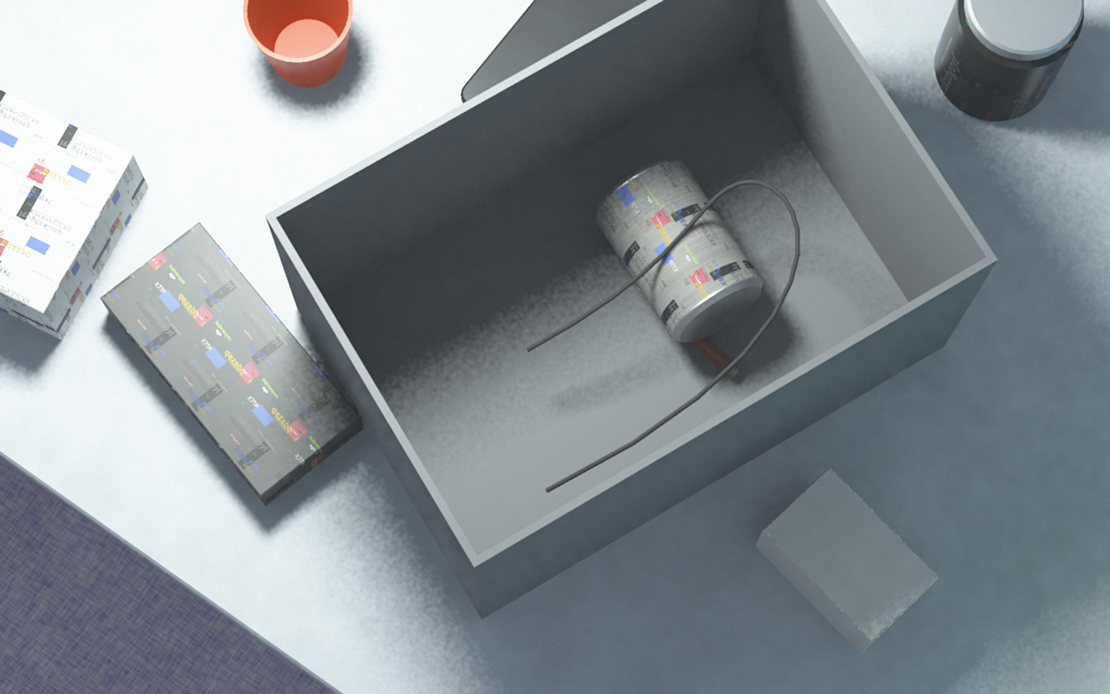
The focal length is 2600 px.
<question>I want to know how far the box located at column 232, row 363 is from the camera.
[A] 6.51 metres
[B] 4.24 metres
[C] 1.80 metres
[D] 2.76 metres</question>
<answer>C</answer>
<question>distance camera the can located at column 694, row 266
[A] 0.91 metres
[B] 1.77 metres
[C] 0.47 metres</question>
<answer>B</answer>
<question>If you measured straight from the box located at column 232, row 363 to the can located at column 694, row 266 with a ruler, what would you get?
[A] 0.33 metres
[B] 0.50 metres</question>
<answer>A</answer>
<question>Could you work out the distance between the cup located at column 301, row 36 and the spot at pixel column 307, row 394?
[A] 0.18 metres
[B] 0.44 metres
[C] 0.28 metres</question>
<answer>C</answer>
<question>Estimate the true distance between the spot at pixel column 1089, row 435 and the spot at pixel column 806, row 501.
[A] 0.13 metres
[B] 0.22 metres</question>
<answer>B</answer>
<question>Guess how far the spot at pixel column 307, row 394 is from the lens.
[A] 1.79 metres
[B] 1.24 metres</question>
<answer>A</answer>
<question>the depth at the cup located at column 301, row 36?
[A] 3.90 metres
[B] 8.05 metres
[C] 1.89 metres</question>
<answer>C</answer>
